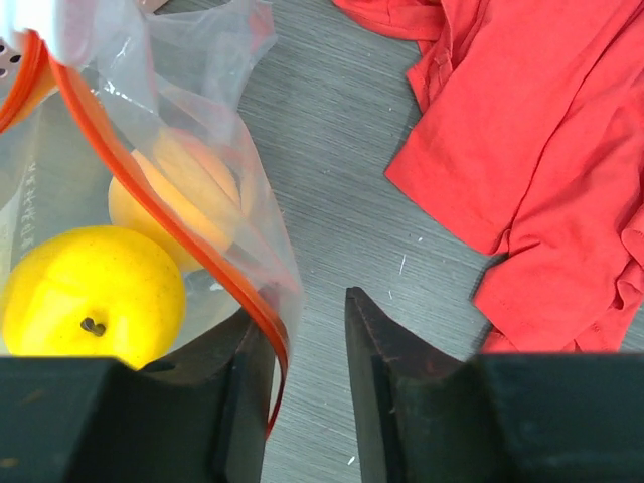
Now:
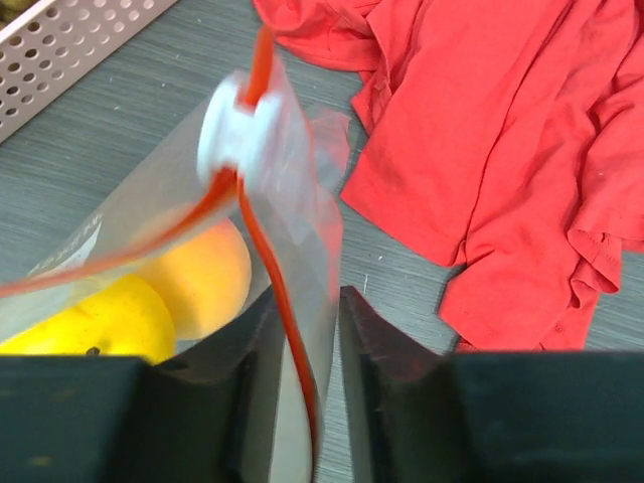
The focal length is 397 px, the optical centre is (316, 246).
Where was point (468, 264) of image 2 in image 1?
[510, 254]
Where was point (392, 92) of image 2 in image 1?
[454, 67]
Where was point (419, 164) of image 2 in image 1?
[471, 146]
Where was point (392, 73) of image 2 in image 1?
[455, 46]
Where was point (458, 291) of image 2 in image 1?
[496, 280]
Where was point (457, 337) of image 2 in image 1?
[489, 326]
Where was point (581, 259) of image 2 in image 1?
[631, 260]
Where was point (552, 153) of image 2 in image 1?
[618, 145]
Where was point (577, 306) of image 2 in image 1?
[619, 307]
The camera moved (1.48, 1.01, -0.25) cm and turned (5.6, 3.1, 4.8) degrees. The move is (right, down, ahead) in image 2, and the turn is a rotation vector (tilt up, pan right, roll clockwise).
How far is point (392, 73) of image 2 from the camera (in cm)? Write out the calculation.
Same point in image 1: (455, 46)
Lens distortion: small
With the camera's turn undone = (455, 46) rotated by (-5.6, -3.1, -4.8) degrees = (411, 86)
Disparity in x = 411 - 392 = 19 px
Pixels from centre = 411 - 316 = 95 px
Depth = (focal length × move right - pixels from centre × move ahead) / disparity = (397 × 1.48 - 95 × (-0.25)) / 19 = (587.56 - (-23.75)) / 19 = 611.31 / 19 = 32.2 cm
